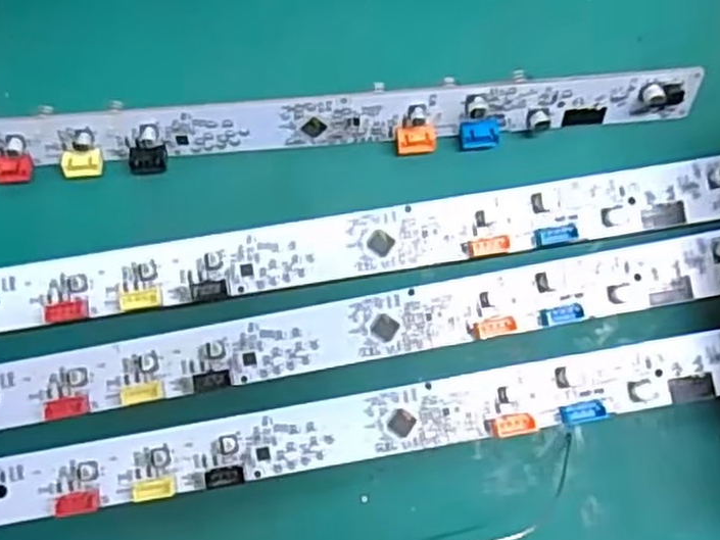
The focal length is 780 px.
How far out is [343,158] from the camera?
0.282 m

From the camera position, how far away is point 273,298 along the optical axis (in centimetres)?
26.2

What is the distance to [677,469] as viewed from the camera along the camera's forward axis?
0.268 meters

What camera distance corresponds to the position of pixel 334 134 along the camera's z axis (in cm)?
27.7

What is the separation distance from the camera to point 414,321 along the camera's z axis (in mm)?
262

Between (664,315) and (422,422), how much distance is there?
3.59 inches

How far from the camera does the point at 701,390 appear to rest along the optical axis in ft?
0.866

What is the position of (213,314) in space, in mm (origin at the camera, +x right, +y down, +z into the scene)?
(-49, 15, 261)

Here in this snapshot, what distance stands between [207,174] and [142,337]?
6.4 centimetres

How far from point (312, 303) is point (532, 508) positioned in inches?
3.97

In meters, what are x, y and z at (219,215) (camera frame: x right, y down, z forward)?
(-0.051, -0.020, 0.282)

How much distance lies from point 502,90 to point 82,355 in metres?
0.167

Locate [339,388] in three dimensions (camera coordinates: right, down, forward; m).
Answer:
(-0.007, 0.039, 0.259)

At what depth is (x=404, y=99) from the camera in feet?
0.890

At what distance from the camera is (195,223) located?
0.926ft

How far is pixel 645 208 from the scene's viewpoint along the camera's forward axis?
271 mm

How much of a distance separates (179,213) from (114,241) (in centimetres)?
2.7

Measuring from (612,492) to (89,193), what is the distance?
0.683ft
